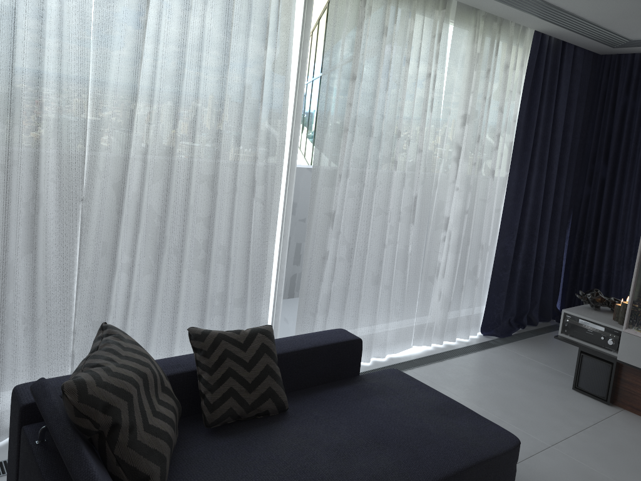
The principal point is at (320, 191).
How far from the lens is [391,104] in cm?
367

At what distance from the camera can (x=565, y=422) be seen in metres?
3.31

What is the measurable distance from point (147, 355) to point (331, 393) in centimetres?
98

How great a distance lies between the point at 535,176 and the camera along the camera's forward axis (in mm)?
4819

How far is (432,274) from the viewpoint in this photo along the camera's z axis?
4147mm

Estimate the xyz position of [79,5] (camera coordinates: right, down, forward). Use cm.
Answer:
(-107, -82, 244)

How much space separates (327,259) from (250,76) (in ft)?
3.97

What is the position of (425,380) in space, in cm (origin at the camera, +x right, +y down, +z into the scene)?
(70, 126, 368)

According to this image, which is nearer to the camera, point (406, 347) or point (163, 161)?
point (163, 161)

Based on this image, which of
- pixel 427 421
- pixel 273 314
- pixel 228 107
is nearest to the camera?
pixel 427 421

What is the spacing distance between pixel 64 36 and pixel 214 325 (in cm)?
169

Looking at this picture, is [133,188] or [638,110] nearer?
[133,188]

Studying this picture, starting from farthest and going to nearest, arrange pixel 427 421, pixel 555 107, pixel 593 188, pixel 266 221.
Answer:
pixel 593 188 > pixel 555 107 > pixel 266 221 > pixel 427 421

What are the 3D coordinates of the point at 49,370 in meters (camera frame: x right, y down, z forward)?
(-1.28, 0.85, 2.61)

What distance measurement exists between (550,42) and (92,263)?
3942mm

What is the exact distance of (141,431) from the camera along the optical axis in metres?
1.74

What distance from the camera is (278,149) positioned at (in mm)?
3209

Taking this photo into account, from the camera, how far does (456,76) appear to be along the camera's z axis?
13.1ft

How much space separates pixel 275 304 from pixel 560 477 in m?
1.78

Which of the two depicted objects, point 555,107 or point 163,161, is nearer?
point 163,161

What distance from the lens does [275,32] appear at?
3048 millimetres

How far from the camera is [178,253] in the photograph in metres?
2.91

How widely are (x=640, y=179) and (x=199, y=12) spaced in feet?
13.4
